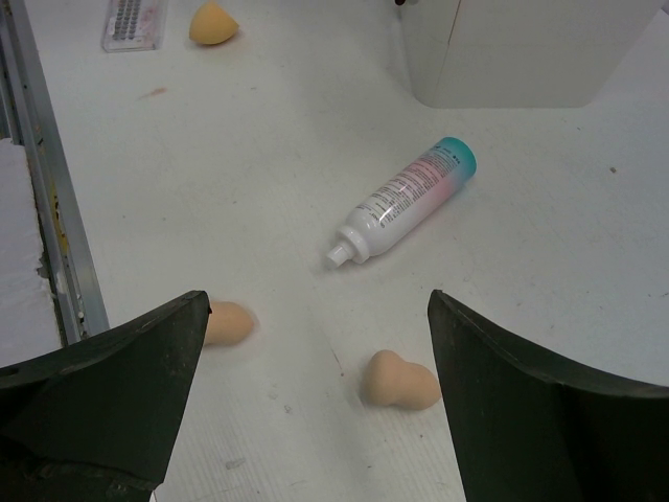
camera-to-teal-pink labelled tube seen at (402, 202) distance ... 33.2 centimetres
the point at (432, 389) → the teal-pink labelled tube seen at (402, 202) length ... 14.5 centimetres
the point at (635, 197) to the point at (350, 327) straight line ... 30.0 centimetres
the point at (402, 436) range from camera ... 29.7 centimetres
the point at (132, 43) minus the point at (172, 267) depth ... 11.7 centimetres
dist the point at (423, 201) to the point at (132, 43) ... 39.2 centimetres
